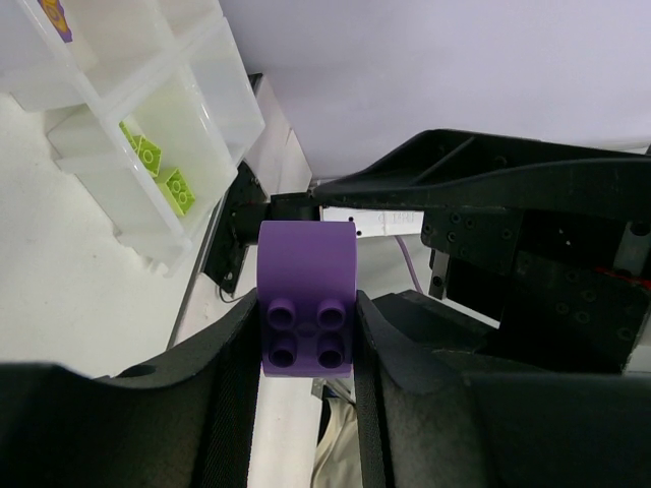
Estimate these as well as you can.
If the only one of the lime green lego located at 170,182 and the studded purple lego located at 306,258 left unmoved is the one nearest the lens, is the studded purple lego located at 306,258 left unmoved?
Yes

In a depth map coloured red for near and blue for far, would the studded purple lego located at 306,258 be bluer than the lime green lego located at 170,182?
No

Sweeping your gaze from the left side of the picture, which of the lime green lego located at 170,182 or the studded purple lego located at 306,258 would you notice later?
The studded purple lego

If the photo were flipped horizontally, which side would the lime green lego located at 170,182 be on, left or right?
Right

